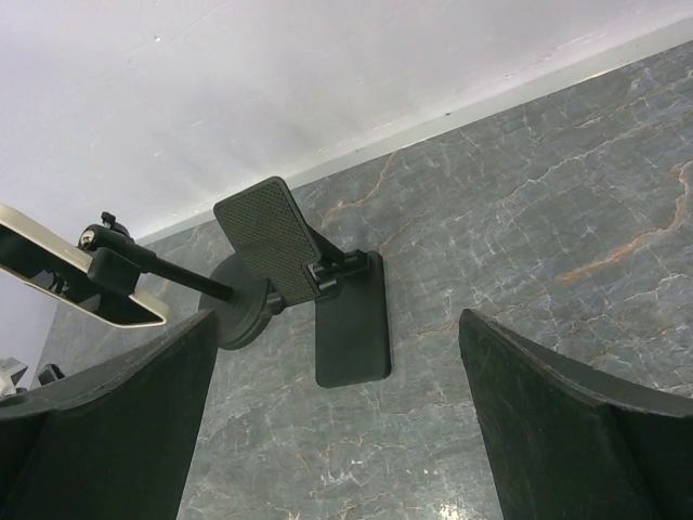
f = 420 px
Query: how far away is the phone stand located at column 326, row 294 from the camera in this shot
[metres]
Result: Approx. 0.308 metres.
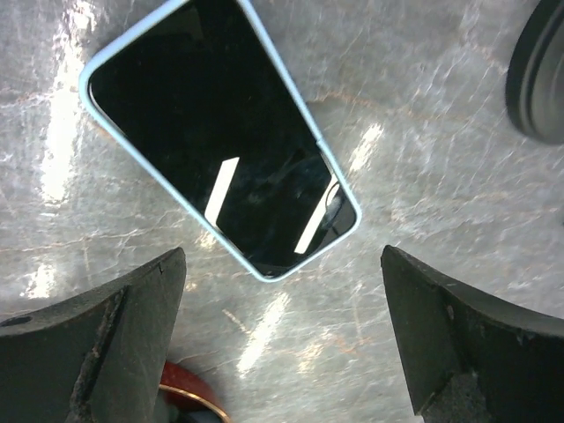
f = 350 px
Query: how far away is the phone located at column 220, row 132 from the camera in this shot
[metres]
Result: Approx. 0.154 metres.
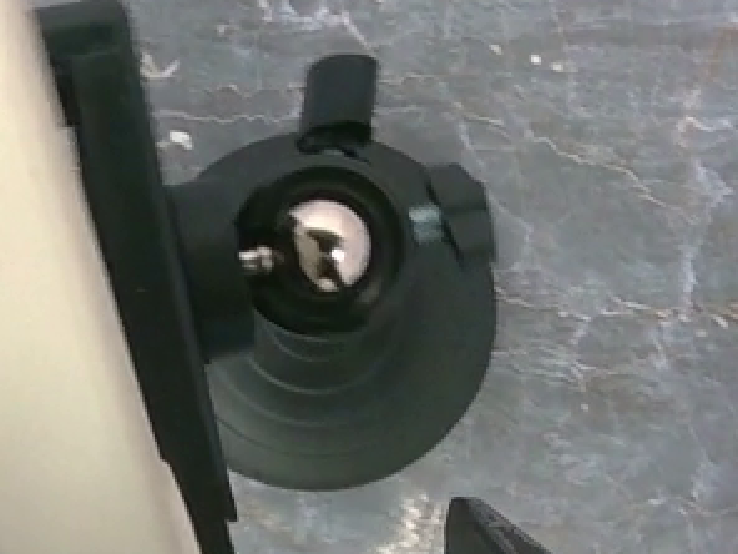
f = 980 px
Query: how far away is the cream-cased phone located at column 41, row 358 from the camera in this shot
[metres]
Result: Approx. 0.074 metres.
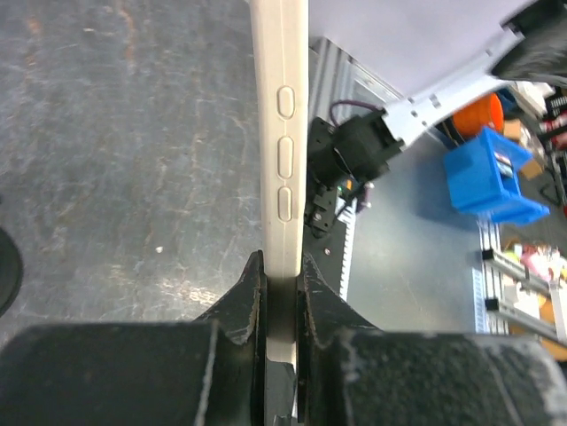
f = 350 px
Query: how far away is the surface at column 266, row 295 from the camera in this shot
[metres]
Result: Approx. 0.109 metres.
